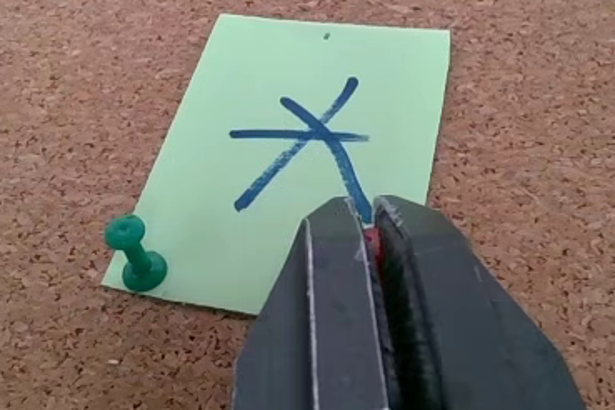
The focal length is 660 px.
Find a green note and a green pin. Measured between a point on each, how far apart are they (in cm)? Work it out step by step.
Green note: pixel (309, 155), depth ≈ 13.1 cm
Green pin: pixel (137, 257), depth ≈ 11.2 cm
Difference in the image plane ≈ 3.5 cm
Depth difference = 13.1 - 11.2 = 1.9 cm
Total distance = √(difference in the image plane² + depth difference²) = √(3.5² + 1.9²) = 4.0 cm
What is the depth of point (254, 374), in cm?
6.5
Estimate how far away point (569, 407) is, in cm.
6.0
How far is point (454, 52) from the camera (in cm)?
14.5
